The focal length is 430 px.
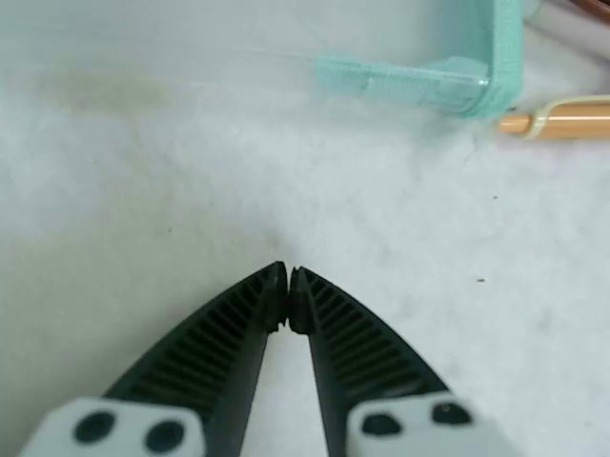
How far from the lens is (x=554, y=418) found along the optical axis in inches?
7.25

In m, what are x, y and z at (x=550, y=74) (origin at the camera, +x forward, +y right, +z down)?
(0.195, 0.112, -0.066)

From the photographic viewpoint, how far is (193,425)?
0.07 meters

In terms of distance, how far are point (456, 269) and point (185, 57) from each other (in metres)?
0.15

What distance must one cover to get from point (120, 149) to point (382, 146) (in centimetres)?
11.1

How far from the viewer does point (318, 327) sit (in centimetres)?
10.8

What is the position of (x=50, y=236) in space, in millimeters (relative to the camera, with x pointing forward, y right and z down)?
(175, -100, 6)

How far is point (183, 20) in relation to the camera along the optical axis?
0.614 feet

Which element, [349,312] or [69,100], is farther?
[69,100]

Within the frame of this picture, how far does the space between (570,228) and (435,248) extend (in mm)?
62

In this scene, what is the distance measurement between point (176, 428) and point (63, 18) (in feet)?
0.58

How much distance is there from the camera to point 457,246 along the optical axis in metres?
0.19

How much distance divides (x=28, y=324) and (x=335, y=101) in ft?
0.51

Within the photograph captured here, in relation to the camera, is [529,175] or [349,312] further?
[529,175]

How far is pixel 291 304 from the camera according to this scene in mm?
134

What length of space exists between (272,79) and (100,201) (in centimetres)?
8.8

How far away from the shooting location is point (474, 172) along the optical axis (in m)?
0.19

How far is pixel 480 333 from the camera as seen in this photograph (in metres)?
0.18

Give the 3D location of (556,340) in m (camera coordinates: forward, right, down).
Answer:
(0.187, 0.111, 0.051)

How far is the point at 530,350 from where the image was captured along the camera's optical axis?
0.19m
